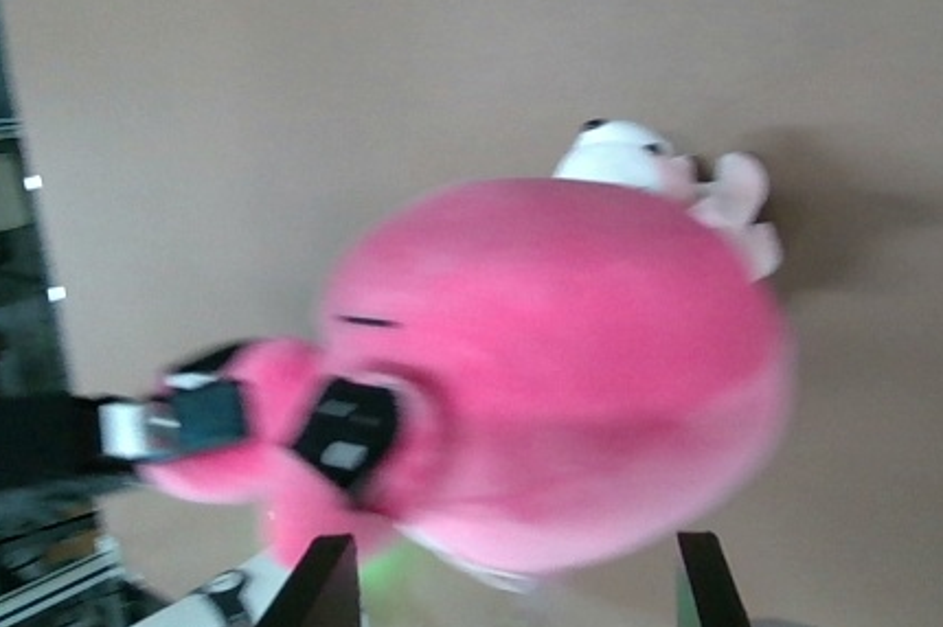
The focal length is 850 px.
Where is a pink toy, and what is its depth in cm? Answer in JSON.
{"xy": [582, 356], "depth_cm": 27.7}
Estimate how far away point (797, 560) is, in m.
0.680
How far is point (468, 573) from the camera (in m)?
0.936
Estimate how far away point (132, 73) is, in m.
1.165
